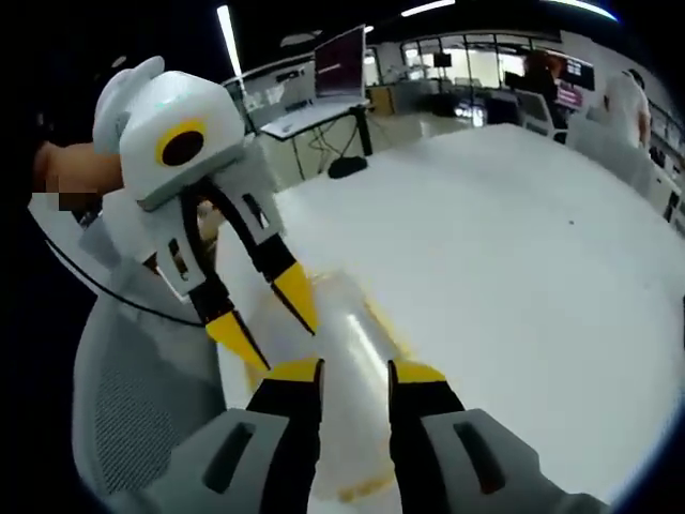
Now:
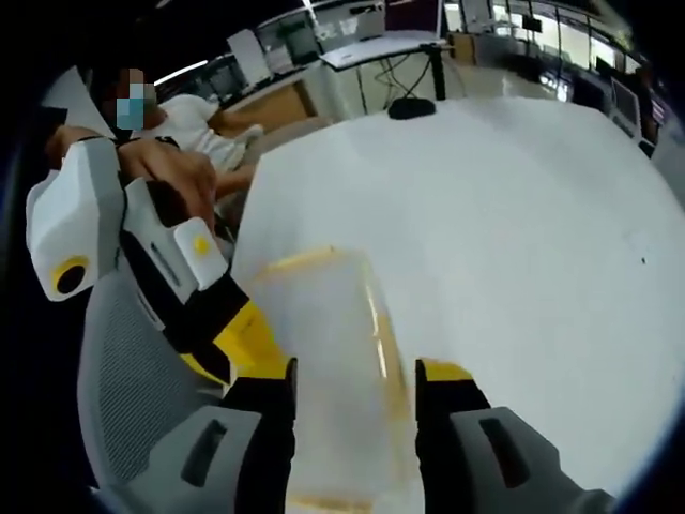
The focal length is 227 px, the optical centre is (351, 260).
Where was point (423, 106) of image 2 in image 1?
[357, 162]
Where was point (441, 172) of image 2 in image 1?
[384, 212]
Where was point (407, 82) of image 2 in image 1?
[338, 145]
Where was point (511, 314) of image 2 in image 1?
[472, 293]
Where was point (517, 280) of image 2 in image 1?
[468, 269]
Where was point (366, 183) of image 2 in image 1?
[325, 233]
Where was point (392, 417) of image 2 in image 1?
hidden
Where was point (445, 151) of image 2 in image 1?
[384, 195]
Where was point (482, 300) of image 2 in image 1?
[445, 291]
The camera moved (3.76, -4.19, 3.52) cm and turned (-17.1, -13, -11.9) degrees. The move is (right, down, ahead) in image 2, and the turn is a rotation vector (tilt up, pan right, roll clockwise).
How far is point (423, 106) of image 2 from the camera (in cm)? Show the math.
Match in image 1: (357, 162)
Lens distortion: too large to triangulate
Depth by eye: about 35.7 cm
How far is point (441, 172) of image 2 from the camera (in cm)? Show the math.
Match in image 1: (384, 212)
Lens distortion: too large to triangulate
Depth by eye: about 26.9 cm
